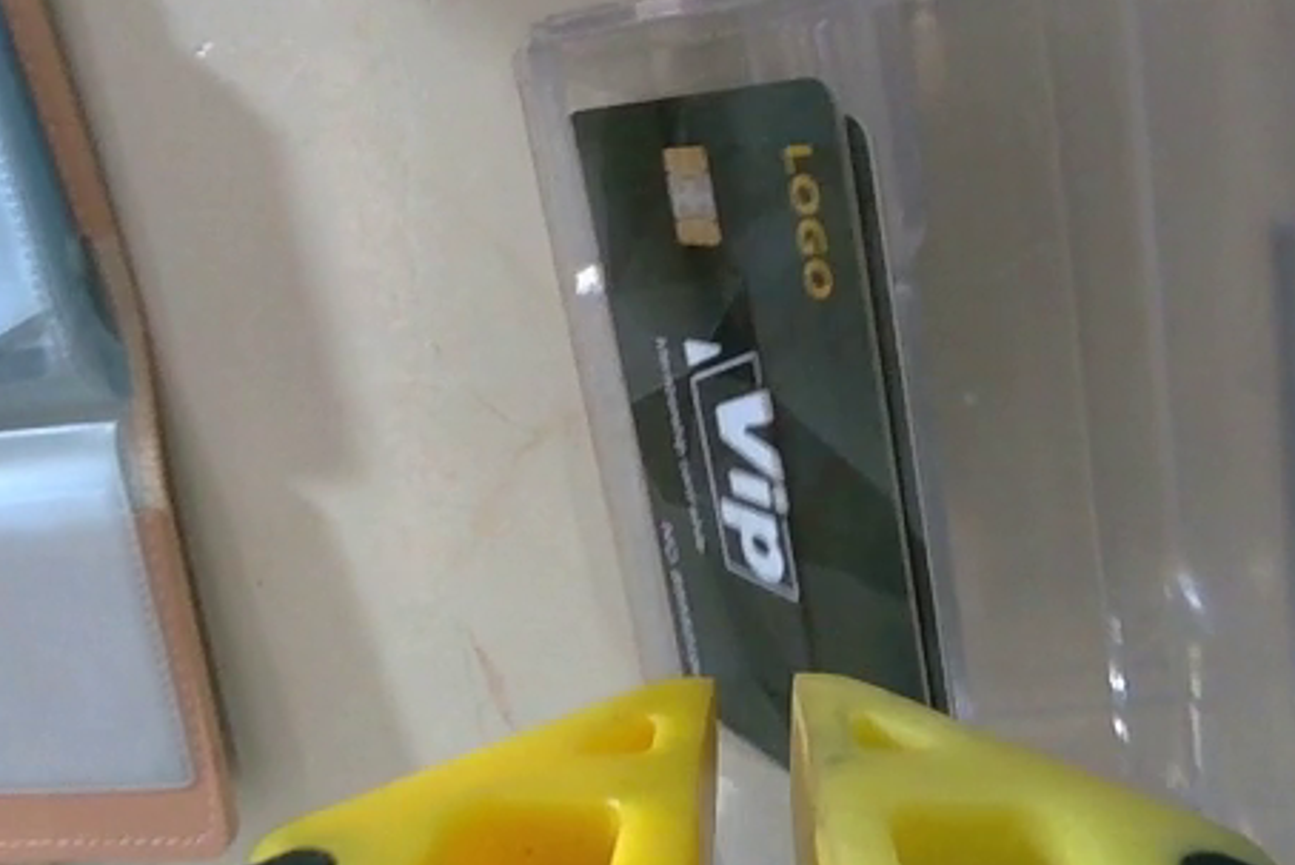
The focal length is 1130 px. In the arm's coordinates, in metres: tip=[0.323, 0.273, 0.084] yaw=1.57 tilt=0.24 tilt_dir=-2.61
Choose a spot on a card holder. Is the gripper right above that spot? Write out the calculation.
Card holder: pixel (24, 715)
Going straight down, the gripper lands at: (812, 445)
Gap right in the image: about -0.128 m
Gap up in the image: about -0.052 m
Image right, in the arm's axes = (cos(yaw), sin(yaw)) = (cos(1.57), sin(1.57)) = (0.001, 1.000)
Image up, in the arm's axes = (-sin(yaw), cos(yaw)) = (-1.000, 0.001)
Move = gap right * image right + gap up * image up = -0.128 * (0.001, 1.000) + (-0.052) * (-1.000, 0.001) = (0.052, -0.128) m
New position = tip + move = (0.323, 0.273) + (0.052, -0.128) = (0.375, 0.145) m
Length of the move = sqrt(0.052^2 + (-0.128)^2) = 0.138 m
Lined up (within 0.02 m)? 0.138 >= 0.02, so no
